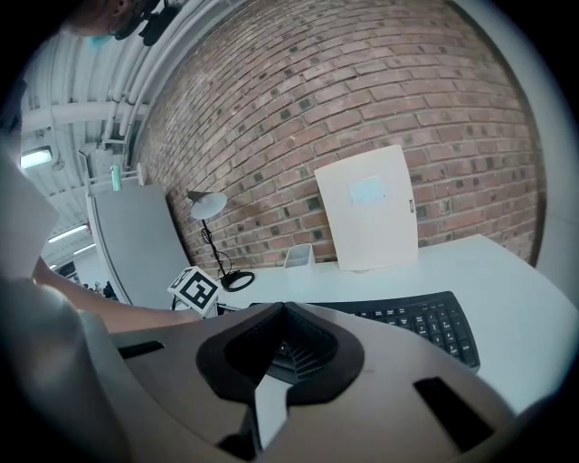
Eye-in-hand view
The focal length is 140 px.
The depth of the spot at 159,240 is 723 mm.
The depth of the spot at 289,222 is 542 mm.
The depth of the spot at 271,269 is 617 mm.
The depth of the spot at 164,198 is 780 mm.
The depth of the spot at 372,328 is 62 mm.
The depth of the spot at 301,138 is 422 mm.
